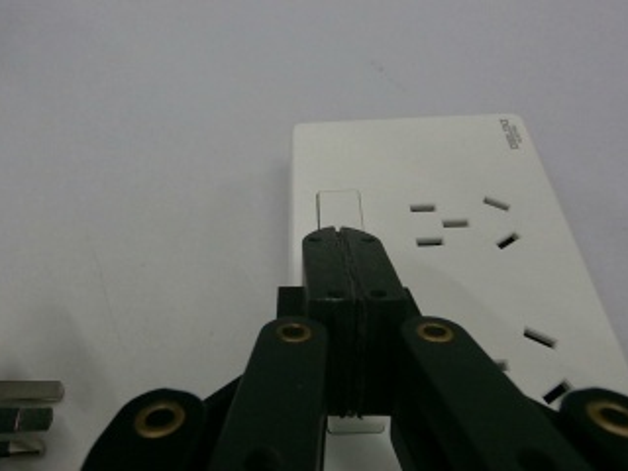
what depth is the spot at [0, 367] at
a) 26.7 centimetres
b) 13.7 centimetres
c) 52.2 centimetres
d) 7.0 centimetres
b
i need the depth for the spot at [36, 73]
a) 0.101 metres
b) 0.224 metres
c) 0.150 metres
b
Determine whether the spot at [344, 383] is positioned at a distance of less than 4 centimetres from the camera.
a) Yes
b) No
b
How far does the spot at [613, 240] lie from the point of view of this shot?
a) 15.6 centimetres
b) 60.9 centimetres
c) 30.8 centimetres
a
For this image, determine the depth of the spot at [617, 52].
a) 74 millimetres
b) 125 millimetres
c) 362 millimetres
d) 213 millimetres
d
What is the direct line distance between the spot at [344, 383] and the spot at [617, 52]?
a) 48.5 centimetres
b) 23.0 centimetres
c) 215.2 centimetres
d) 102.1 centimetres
b
